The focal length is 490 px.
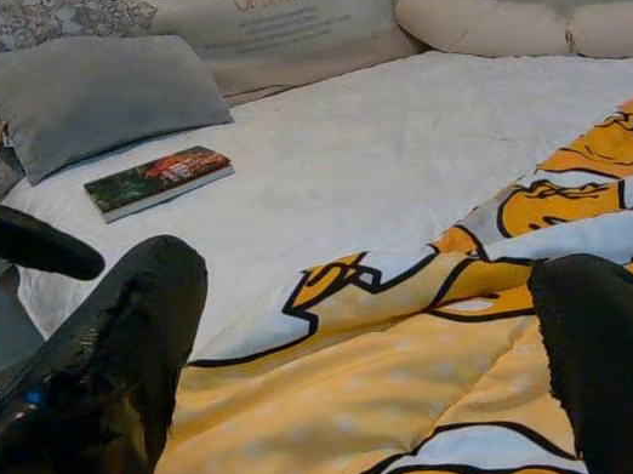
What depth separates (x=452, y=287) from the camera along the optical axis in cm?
35.1

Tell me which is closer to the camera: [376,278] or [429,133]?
[376,278]

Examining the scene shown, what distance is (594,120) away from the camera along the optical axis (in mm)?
718

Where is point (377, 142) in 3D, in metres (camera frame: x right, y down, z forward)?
(0.097, -0.151, 0.780)

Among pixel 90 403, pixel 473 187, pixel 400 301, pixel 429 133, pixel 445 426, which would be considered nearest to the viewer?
pixel 90 403

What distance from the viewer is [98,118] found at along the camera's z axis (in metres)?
0.898

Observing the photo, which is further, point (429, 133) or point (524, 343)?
point (429, 133)

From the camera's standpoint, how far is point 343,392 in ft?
0.996

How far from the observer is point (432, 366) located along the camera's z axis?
0.307 m

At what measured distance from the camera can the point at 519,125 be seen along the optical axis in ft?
2.476

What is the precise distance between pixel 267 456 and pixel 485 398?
131 mm

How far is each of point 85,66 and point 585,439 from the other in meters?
1.003

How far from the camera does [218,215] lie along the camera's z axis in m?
0.639

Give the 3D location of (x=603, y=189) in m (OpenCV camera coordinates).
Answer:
(0.280, -0.046, 0.471)

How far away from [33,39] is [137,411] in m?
1.122

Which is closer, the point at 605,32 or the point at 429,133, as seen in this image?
the point at 429,133

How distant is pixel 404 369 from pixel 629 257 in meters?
0.205

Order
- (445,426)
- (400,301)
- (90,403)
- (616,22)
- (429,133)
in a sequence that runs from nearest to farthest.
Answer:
(90,403) < (445,426) < (400,301) < (429,133) < (616,22)

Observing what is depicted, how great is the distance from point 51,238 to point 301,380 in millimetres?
171

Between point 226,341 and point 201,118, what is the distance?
72.7cm

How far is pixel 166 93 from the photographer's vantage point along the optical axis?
94.2 cm

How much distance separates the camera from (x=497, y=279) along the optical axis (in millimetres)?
354

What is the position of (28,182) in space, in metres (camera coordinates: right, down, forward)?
(-0.518, -0.098, 0.894)
